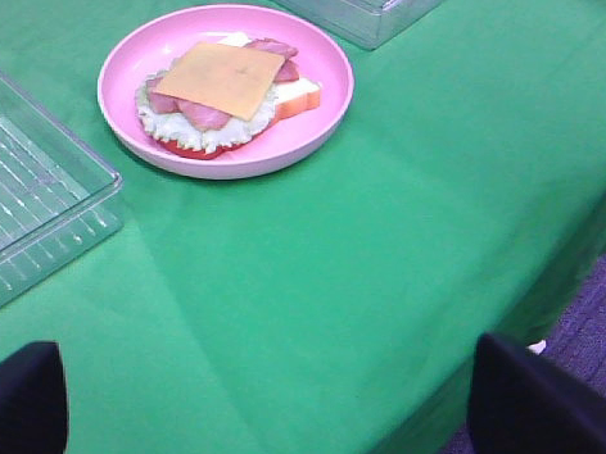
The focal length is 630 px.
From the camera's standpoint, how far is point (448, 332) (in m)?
0.420

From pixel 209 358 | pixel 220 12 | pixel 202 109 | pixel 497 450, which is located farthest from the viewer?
pixel 220 12

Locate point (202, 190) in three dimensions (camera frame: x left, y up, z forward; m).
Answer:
(0.077, 0.028, 0.481)

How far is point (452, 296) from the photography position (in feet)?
1.428

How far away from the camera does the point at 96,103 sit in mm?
540

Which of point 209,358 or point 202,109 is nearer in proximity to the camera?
point 209,358

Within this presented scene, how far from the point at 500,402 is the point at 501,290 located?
0.353 metres

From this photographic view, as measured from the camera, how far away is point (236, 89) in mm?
506

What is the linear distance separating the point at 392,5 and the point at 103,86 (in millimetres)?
265

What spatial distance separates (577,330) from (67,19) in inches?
40.61

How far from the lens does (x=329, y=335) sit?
40.8 centimetres

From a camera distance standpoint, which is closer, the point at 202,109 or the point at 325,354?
the point at 325,354

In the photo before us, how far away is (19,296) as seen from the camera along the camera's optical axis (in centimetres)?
41.4

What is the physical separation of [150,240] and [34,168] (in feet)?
0.402

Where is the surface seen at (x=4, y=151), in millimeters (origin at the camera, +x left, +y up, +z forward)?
(240, 60, 498)

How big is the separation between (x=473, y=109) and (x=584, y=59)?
0.137 m

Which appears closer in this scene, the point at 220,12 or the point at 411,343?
the point at 411,343

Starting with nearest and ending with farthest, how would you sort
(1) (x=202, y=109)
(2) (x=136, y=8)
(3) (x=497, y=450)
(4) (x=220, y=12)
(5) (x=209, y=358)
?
1. (3) (x=497, y=450)
2. (5) (x=209, y=358)
3. (1) (x=202, y=109)
4. (4) (x=220, y=12)
5. (2) (x=136, y=8)

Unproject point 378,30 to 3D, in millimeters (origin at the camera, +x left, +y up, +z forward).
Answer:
(-68, 180, 582)

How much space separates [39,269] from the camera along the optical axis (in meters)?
0.415

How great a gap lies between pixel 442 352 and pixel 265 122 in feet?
0.719

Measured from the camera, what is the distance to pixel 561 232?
1.574 ft

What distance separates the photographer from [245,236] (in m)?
0.455
